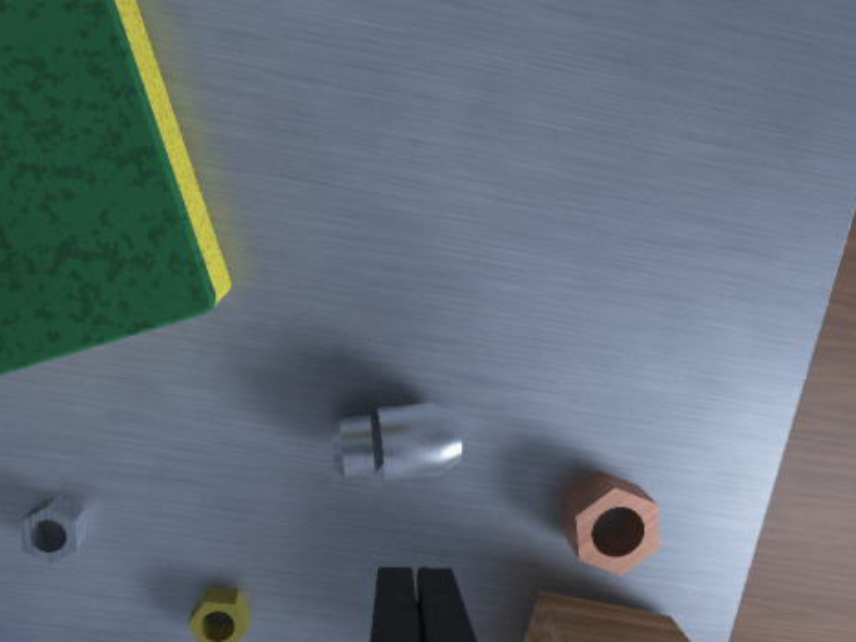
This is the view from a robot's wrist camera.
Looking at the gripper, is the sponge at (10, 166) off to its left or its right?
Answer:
left
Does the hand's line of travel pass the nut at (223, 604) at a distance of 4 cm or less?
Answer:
no
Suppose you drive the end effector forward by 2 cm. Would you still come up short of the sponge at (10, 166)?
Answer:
yes
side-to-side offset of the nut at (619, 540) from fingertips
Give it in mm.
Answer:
72 to the right
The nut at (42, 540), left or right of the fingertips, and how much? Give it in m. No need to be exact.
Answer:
0.11 to the left
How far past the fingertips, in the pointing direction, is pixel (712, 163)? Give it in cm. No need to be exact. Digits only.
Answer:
9
